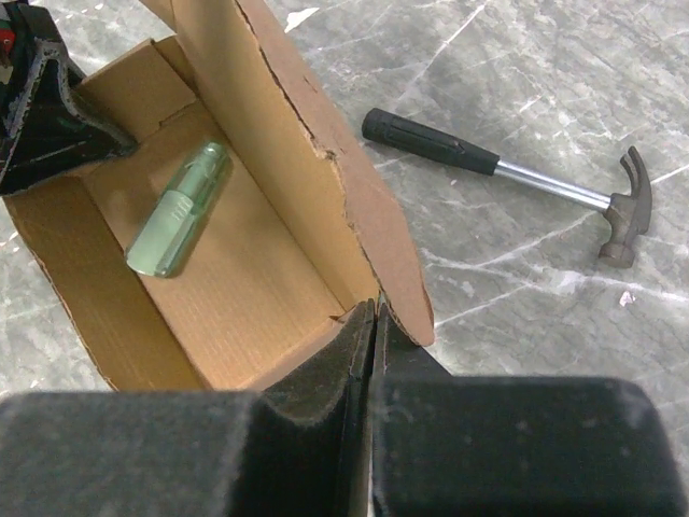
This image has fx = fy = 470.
Would you mind estimating how wide the green tube at pixel x=167, y=236 is? Measure in meters.
about 0.027 m
Checking: how far is the hammer at pixel x=389, y=129 from my camera right now? Measure in meters.
about 0.268 m
Estimate the camera's range to the green tube at pixel x=167, y=236. Measure in meters.
about 0.264 m
What's the span of the green tube at pixel x=167, y=236 along its longest direction? Measure in meters.
about 0.086 m
